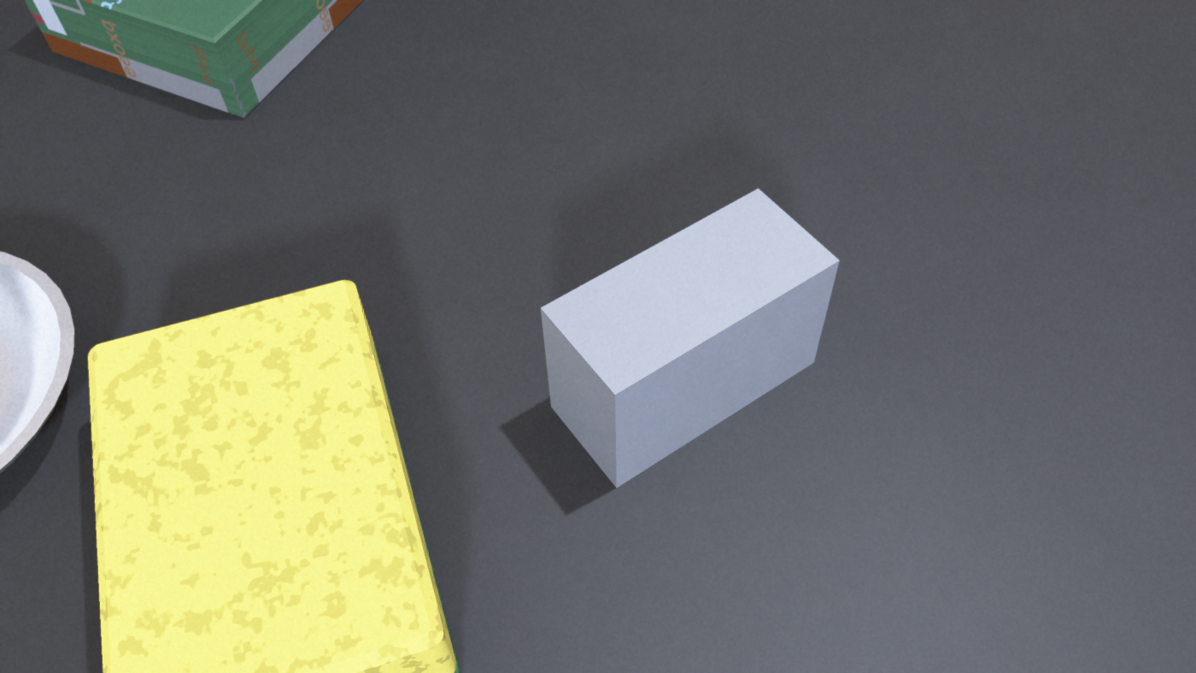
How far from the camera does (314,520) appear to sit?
0.616ft

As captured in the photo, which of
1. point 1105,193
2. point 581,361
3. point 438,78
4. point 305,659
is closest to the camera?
point 305,659

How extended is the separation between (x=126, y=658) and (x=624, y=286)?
0.11 m

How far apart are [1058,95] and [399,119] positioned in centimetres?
18.7

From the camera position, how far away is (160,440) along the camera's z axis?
0.652 feet

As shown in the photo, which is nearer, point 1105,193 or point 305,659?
point 305,659

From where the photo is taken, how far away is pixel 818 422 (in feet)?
0.75

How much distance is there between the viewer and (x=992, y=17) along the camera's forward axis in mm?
315

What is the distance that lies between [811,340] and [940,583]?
0.190 ft

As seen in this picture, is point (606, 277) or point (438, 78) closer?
point (606, 277)

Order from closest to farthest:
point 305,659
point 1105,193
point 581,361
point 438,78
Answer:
point 305,659
point 581,361
point 1105,193
point 438,78

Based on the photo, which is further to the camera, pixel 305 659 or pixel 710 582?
pixel 710 582

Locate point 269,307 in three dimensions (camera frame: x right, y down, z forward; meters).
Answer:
(-0.069, -0.006, 0.218)

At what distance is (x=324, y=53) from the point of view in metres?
0.31

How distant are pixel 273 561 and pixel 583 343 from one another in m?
0.07

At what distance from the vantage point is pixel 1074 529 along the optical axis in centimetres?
21.2

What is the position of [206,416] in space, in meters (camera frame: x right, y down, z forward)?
(-0.077, 0.016, 0.202)

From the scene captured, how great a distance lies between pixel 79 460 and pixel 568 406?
0.357 ft

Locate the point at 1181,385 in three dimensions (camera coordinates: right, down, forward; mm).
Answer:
(132, 11, 233)

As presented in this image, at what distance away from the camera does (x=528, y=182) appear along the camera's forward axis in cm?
27.6

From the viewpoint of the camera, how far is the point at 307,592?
0.589ft

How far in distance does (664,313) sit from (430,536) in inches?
2.66

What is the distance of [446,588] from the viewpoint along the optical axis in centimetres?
20.8
